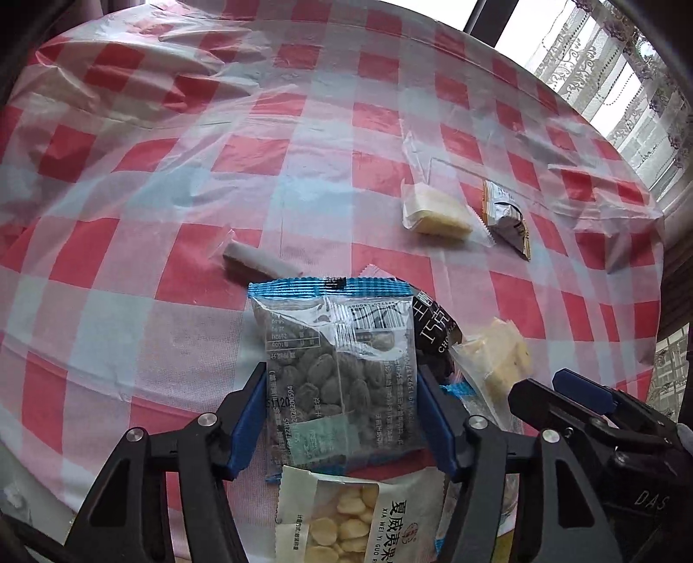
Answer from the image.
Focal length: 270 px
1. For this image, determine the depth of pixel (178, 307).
Somewhere near 12.6 cm.
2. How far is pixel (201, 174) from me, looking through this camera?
The camera is 16.9 cm from pixel (201, 174).
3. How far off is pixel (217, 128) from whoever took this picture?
19.9 cm, roughly.
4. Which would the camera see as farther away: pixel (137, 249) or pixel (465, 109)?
That's pixel (465, 109).
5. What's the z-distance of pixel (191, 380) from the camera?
Looks like 11.3 cm.
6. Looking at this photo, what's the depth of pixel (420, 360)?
I'd say 12.8 cm.
